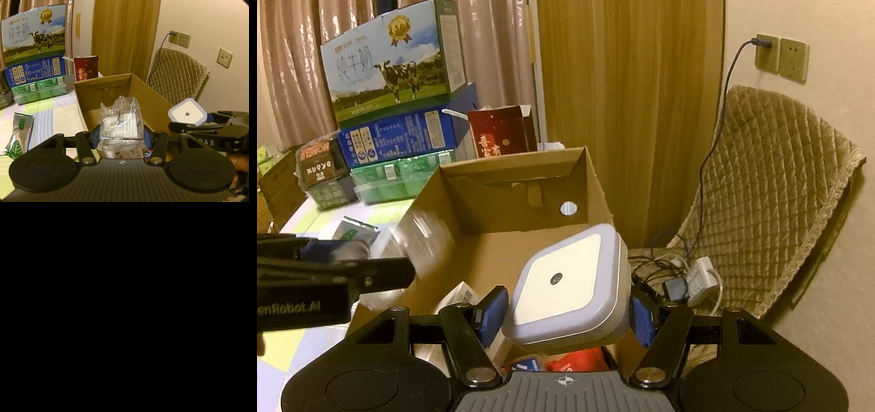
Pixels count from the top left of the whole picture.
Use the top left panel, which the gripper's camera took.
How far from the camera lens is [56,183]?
0.04 metres

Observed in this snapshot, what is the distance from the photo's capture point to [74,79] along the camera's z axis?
57.8 cm

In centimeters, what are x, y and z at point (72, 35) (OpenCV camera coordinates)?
(-55.2, -70.3, 105.0)

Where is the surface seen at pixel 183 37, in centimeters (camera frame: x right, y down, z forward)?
(38.8, -39.2, 58.8)

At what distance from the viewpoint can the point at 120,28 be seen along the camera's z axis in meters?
0.62

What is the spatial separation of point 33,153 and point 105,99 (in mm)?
361

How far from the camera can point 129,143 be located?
12.9cm

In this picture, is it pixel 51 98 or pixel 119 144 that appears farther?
pixel 51 98

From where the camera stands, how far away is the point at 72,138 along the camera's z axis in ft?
0.30

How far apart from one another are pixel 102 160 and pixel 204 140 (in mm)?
124

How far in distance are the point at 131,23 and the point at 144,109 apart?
570 millimetres

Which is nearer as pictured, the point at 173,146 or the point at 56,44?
the point at 173,146

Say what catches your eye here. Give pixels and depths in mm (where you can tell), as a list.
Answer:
- red carton (86, 69): 433 mm
- open cardboard box (152, 96): 334 mm
- green tea packet (20, 132)

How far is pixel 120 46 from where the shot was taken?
0.69m

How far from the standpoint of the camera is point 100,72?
0.73 meters

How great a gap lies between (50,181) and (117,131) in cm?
10.7

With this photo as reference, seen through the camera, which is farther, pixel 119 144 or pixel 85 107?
pixel 85 107

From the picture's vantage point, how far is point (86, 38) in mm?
648
